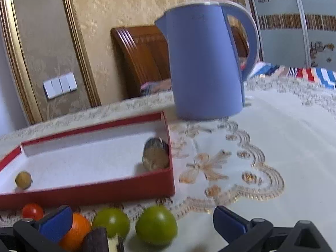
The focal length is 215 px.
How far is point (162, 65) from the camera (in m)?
1.347
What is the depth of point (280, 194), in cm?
18.3
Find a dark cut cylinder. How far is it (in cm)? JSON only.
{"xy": [103, 246], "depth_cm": 14.7}
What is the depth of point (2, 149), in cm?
56.1
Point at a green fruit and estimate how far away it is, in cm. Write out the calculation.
Location: (157, 225)
Opposite edges: (144, 243), (170, 210)
Size in pixels = √((170 - 144)² + (243 - 210)²) = 42 px
Physical size ≈ 3.4 cm
Distance = focal length · physical size / size in pixels = 215 · 3.4 / 42 = 17.4 cm
